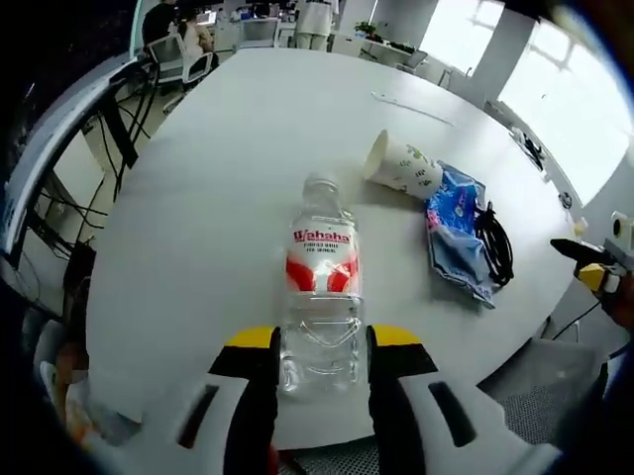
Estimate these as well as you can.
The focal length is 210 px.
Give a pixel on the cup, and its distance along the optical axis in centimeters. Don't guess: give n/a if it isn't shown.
(400, 166), 20 cm
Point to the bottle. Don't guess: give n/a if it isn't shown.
(321, 298)
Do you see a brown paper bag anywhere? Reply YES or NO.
NO.
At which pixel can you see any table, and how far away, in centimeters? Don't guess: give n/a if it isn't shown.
(228, 148), 24 cm
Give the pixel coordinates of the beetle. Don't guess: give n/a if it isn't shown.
n/a
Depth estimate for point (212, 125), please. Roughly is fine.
Around 26 cm.
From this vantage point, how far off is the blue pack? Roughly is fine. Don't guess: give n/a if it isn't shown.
Around 19 cm.
